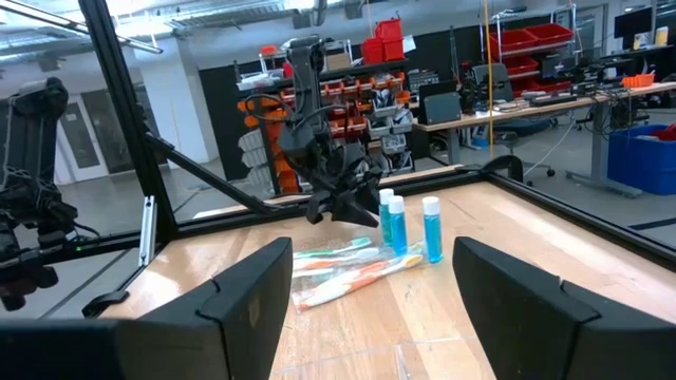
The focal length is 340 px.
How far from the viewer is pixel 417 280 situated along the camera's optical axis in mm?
440

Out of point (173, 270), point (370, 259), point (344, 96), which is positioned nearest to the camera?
point (370, 259)

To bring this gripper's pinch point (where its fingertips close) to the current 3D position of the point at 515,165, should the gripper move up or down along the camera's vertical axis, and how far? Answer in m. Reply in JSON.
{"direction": "up", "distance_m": 0.078}

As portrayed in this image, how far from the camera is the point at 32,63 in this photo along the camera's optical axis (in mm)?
4481

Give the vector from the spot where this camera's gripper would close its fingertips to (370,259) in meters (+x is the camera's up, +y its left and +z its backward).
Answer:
(-0.083, -0.035, -0.405)

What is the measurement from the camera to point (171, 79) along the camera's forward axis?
4822 millimetres

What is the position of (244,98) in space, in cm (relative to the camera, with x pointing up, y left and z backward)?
(72.3, 74.0, -264.6)

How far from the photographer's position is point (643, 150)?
95.38 inches

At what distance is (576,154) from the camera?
3376 mm

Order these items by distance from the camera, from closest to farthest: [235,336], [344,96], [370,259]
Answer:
[235,336], [370,259], [344,96]

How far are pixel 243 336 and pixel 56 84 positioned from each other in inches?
34.34

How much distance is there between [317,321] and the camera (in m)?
0.40

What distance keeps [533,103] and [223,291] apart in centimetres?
281.8

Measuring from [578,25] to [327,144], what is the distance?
18.747ft

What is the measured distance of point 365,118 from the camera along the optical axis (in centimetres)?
229.8

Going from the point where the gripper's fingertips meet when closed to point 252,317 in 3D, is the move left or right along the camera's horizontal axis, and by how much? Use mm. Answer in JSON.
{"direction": "left", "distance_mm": 29}

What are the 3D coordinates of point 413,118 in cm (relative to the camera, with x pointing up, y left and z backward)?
(50.6, -51.2, -236.4)

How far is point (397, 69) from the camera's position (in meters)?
2.25

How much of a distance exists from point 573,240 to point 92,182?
6.17 meters

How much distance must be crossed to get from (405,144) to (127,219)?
2.98 metres

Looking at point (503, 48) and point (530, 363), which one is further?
point (503, 48)

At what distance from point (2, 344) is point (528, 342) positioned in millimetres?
83

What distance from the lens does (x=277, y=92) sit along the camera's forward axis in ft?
8.23

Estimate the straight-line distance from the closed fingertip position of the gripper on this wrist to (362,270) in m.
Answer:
0.39

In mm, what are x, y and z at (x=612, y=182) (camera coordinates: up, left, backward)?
(74, -2128, -2635)
